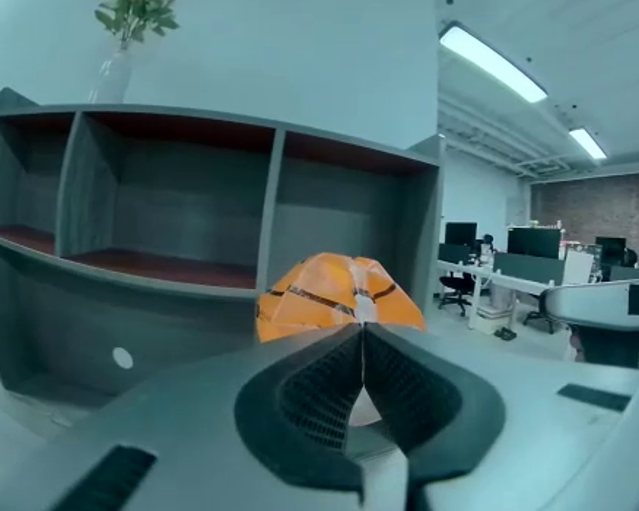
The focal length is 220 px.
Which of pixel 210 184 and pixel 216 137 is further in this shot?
pixel 210 184

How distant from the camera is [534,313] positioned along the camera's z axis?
2.57m

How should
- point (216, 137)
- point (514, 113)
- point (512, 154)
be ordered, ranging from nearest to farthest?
point (216, 137)
point (514, 113)
point (512, 154)

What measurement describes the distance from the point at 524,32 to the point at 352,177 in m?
2.45

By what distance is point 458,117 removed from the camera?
90.34 inches

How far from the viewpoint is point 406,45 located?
392 millimetres

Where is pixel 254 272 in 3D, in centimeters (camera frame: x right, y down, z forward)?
(-10.8, 2.9, 37.5)

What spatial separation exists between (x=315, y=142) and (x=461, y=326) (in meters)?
3.40

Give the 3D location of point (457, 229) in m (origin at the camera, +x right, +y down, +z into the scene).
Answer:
(2.159, -0.344, 3.020)

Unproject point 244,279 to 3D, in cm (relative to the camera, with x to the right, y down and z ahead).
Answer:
(-11.0, 3.7, 33.1)

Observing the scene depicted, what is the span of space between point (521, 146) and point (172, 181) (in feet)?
15.30

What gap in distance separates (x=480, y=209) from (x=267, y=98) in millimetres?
4808

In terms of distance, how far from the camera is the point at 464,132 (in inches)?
113.42

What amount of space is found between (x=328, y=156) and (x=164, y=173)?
12.09 inches

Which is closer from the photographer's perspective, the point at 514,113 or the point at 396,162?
the point at 396,162

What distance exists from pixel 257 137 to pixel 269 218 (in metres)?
0.13

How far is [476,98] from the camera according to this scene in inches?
75.45

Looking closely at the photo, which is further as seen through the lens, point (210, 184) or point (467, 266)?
point (467, 266)

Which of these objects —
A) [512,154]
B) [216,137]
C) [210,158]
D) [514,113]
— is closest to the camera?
[216,137]

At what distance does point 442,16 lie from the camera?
1.00m

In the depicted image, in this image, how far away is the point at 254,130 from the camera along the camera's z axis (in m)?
0.28

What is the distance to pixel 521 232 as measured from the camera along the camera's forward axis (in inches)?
75.15

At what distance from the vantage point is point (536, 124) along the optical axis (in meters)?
1.95
